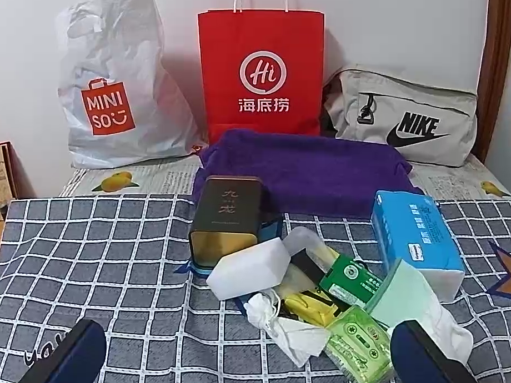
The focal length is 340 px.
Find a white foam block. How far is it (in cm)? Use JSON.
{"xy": [250, 270], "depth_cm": 34.2}
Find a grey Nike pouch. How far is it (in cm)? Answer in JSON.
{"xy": [405, 117], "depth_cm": 60.1}
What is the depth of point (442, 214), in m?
0.492
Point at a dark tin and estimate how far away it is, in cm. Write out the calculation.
Location: (228, 209)
Edge pixels: (192, 221), (261, 225)
Span in pixels = √((261 - 192)² + (225 - 221)²) = 69 px
Physical span ≈ 8.0 cm
Depth = focal length · physical span / span in pixels = 340 · 8.0 / 69 = 39.4 cm
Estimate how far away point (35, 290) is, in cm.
36.9
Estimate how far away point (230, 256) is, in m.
0.387
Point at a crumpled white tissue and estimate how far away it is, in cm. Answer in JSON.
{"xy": [289, 331], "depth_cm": 31.9}
